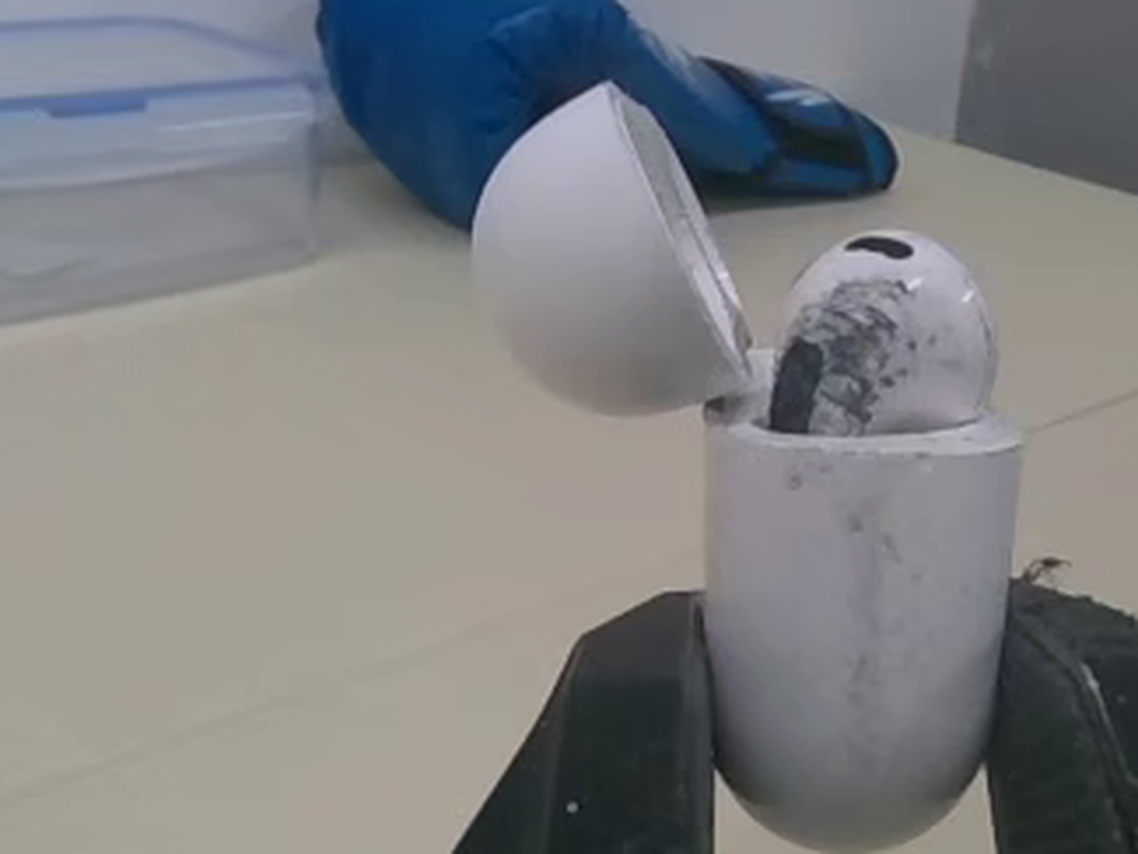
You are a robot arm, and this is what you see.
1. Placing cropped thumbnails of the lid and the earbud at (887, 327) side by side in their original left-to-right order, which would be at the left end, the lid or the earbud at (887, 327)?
The lid
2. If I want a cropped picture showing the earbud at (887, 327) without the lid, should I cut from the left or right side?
Left
